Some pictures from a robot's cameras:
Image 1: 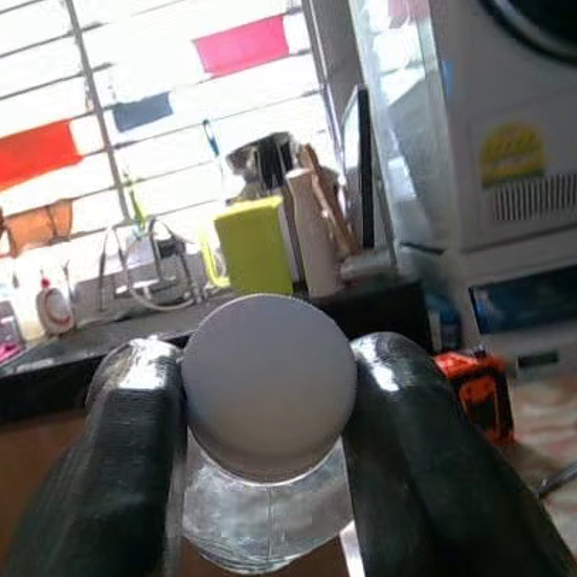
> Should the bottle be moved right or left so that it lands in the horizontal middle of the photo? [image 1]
right
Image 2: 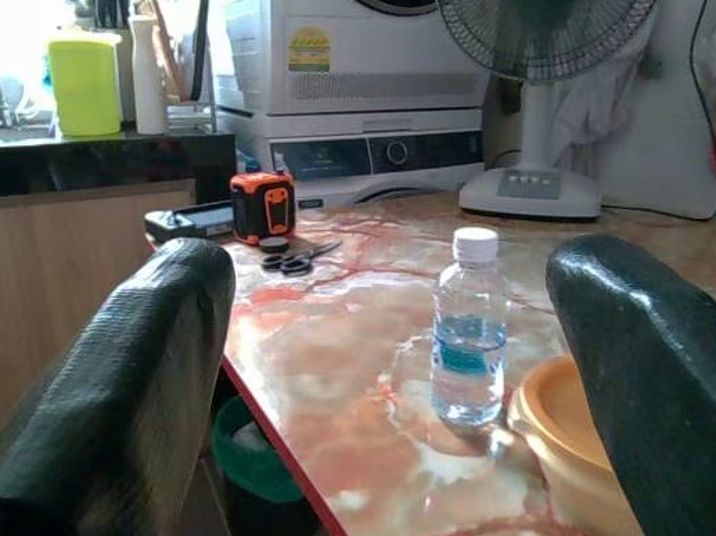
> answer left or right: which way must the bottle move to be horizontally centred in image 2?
left
